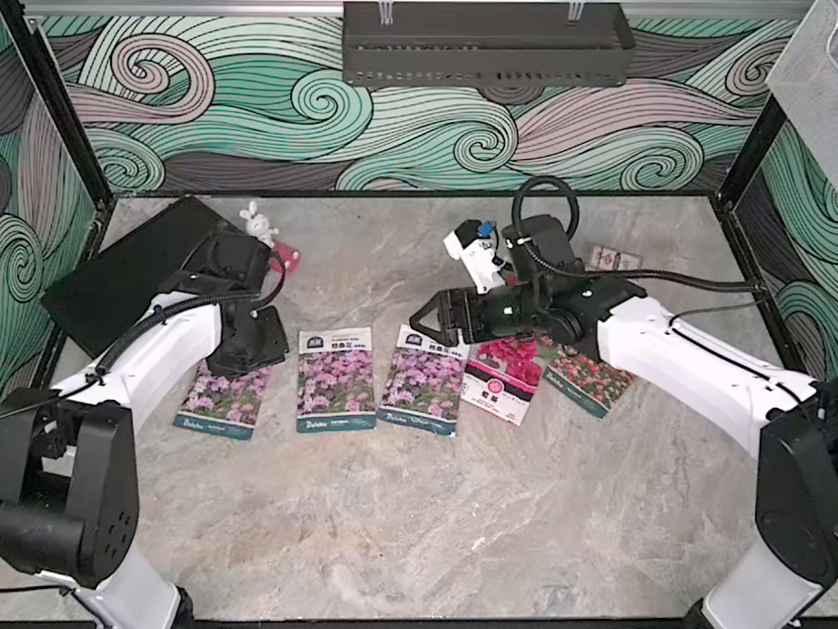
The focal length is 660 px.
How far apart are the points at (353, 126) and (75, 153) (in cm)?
49.5
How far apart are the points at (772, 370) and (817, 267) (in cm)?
64.5
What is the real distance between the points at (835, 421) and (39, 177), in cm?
110.3
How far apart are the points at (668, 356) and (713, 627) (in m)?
0.300
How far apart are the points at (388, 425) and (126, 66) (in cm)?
70.3
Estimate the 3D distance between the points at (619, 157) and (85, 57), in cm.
94.0
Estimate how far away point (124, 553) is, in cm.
49.0
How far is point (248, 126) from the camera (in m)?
1.172
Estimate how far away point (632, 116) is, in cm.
115.3
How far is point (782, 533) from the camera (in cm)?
49.0
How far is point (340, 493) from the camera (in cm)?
87.6
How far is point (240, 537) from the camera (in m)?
0.846
